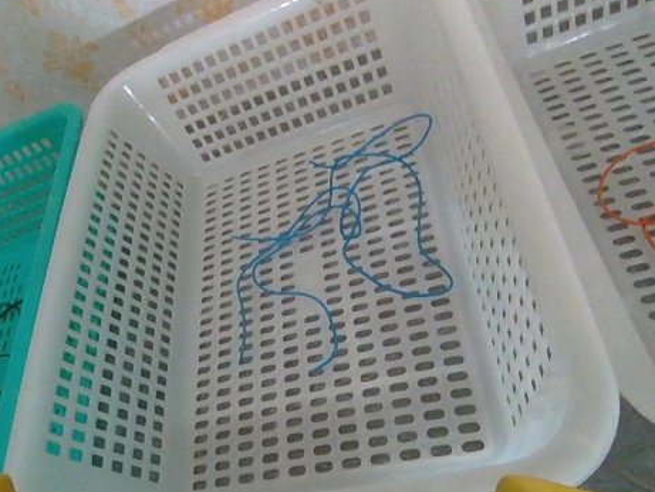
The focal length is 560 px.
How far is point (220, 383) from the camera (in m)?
0.363
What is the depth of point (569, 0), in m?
0.368
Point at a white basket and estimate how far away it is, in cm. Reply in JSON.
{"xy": [157, 447], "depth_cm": 34.3}
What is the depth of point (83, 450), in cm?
29.9
